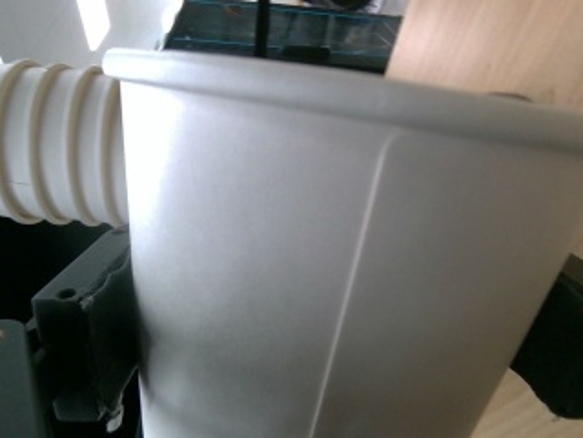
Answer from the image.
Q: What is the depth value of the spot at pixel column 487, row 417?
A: The spot at pixel column 487, row 417 sits about 248 mm away.
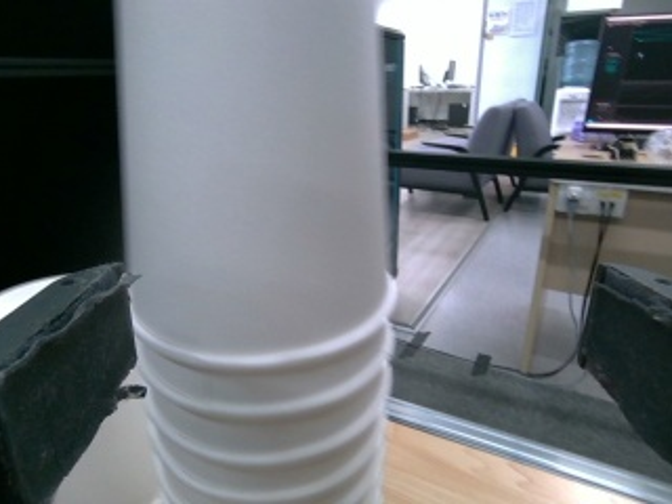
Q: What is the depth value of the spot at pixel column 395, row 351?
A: The spot at pixel column 395, row 351 sits about 1756 mm away.
